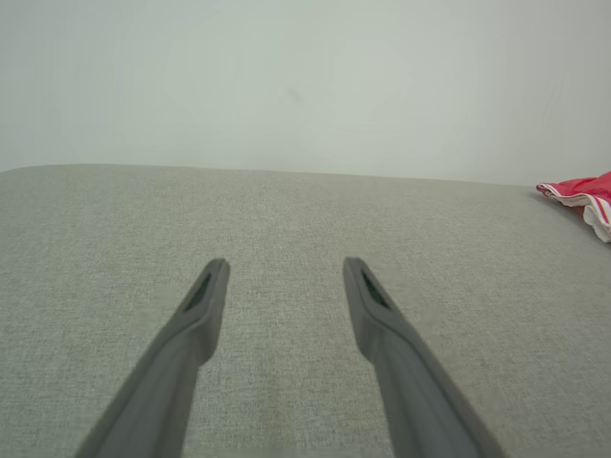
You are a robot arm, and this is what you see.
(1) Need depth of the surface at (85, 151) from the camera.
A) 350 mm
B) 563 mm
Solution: B
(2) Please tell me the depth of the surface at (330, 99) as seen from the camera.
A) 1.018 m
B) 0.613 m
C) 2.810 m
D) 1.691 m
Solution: B
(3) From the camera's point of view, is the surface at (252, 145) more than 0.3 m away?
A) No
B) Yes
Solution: B
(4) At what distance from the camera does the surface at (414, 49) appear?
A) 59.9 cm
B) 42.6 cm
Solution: A
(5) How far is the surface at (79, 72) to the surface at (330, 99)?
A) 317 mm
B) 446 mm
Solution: B
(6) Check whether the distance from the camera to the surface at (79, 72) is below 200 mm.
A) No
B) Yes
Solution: A
